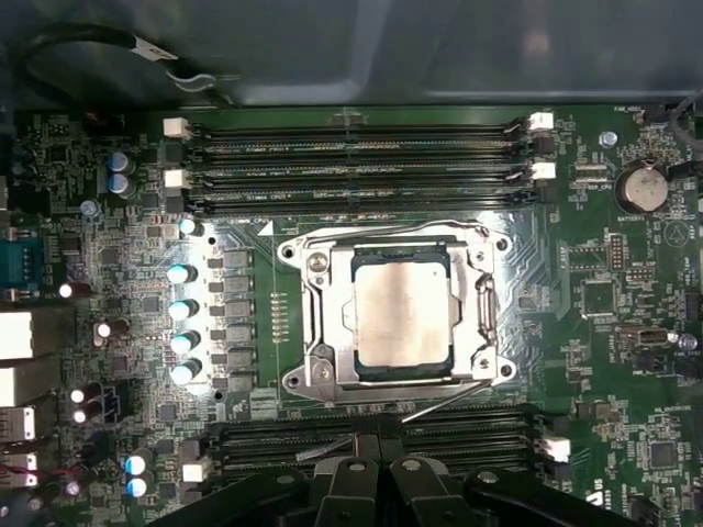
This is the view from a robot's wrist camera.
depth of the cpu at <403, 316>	18.5 centimeters
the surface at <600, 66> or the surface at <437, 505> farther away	the surface at <600, 66>
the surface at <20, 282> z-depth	17.4 centimeters
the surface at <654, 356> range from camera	19.2 centimeters
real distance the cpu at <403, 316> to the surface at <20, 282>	15.7 centimeters
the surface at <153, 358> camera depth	18.5 centimeters
